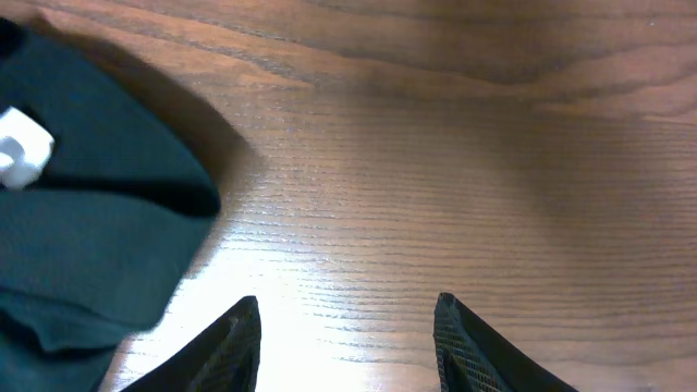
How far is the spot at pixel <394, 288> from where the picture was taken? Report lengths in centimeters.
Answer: ~22.0 centimeters
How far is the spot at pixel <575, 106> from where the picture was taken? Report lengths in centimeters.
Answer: ~22.3 centimeters
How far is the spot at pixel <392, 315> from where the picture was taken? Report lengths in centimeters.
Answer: ~22.1 centimeters
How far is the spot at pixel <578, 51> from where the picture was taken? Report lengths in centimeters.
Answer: ~22.1 centimeters
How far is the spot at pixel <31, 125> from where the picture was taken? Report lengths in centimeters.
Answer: ~18.9 centimeters
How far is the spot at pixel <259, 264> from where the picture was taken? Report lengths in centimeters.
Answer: ~21.2 centimeters
